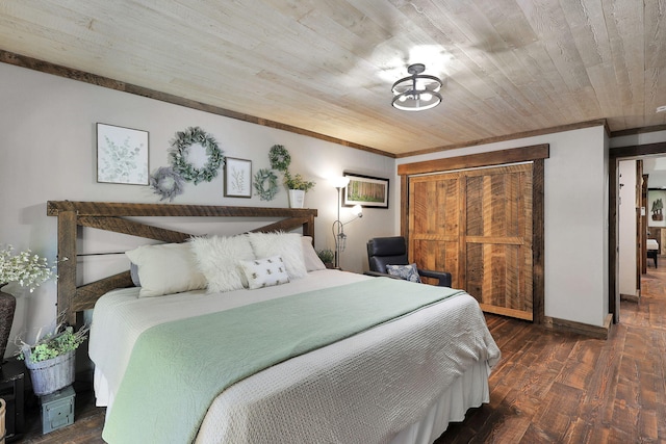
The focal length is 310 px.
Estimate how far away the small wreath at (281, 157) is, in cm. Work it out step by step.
Edge pixels: (279, 144), (279, 171)
True size ≈ 31.0 cm
Apparent size = 171 - 144 = 27 px
Depth = focal length · true size / apparent size = 310 · 31.0 / 27 = 355.9 cm
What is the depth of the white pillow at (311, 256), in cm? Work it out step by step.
Edge pixels: (307, 236), (316, 270)
True size ≈ 38.7 cm
Apparent size = √((316 - 307)² + (270 - 236)²) = 35 px
Depth = focal length · true size / apparent size = 310 · 38.7 / 35 = 342.8 cm
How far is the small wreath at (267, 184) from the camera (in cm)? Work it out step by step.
Edge pixels: (266, 168), (266, 201)
True size ≈ 36.6 cm
Apparent size = 201 - 168 = 33 px
Depth = focal length · true size / apparent size = 310 · 36.6 / 33 = 343.8 cm
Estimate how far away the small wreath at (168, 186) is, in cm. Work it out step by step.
Edge pixels: (157, 168), (179, 195)
True size ≈ 30.4 cm
Apparent size = √((179 - 157)² + (195 - 168)²) = 35 px
Depth = focal length · true size / apparent size = 310 · 30.4 / 35 = 269.3 cm
